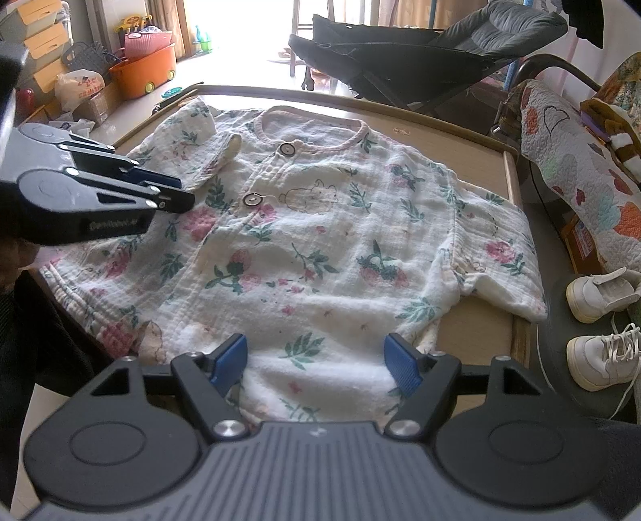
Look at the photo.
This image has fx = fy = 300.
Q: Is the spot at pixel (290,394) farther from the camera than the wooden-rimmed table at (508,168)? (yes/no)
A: No.
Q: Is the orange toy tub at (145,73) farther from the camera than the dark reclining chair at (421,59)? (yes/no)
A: Yes.
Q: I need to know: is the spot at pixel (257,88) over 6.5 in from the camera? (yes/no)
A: Yes.
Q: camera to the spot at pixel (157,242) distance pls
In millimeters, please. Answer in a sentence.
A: The z-distance from the camera to the spot at pixel (157,242) is 201 mm.
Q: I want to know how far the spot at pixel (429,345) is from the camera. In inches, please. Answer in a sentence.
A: The z-distance from the camera to the spot at pixel (429,345) is 6.0 in.
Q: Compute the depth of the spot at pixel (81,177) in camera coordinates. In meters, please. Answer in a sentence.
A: The distance from the camera to the spot at pixel (81,177) is 0.117 m.
